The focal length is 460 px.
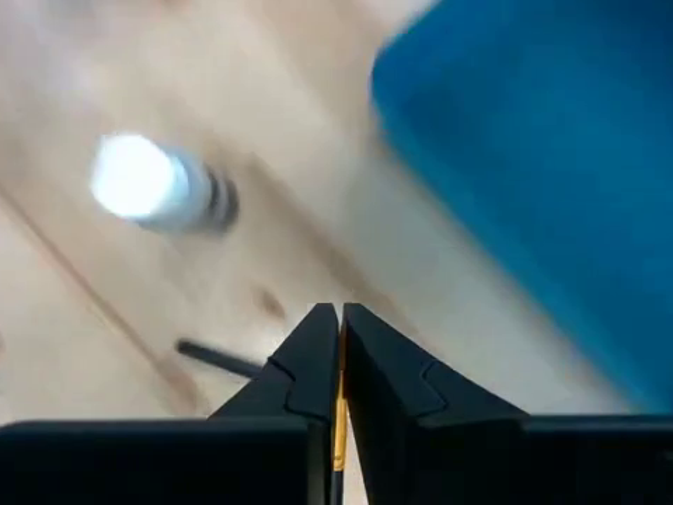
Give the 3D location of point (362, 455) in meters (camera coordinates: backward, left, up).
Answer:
(-0.088, -0.005, -0.039)

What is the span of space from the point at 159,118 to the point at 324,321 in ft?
0.666

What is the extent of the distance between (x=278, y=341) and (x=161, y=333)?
6.5cm

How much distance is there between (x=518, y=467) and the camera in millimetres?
37

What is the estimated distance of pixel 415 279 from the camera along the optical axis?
24.7 cm

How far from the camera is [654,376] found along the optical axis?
245mm

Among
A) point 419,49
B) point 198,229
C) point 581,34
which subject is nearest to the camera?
point 419,49

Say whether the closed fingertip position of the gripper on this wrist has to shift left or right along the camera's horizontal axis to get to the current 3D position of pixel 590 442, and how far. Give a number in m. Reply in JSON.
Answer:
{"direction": "right", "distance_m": 0.017}

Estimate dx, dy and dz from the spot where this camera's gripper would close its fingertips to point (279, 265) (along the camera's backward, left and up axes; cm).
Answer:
(-13.8, 3.4, 1.1)

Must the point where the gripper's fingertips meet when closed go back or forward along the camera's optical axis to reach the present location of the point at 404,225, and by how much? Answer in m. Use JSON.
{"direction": "forward", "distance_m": 0.137}

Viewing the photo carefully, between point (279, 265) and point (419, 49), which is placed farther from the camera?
point (279, 265)

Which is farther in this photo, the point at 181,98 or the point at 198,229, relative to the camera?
the point at 181,98

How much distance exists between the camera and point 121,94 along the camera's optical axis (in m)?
0.249

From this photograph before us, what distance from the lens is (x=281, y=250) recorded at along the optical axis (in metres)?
0.248

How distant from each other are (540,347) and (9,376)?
295 millimetres

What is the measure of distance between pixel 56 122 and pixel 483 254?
0.248m

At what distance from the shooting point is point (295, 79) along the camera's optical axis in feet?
0.813

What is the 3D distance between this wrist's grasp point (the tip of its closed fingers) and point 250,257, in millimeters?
148

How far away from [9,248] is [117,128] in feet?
0.308

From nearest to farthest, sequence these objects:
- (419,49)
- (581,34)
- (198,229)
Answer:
1. (419,49)
2. (198,229)
3. (581,34)

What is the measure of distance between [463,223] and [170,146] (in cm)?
16.5

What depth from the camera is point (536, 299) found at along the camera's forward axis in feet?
0.807

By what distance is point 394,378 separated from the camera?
69 millimetres

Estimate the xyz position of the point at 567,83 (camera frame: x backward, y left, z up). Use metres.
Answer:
(-0.245, -0.119, 0.088)

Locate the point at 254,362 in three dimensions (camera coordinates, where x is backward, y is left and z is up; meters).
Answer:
(-0.247, 0.045, -0.060)

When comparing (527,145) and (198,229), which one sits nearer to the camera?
(198,229)

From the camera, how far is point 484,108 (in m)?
0.246
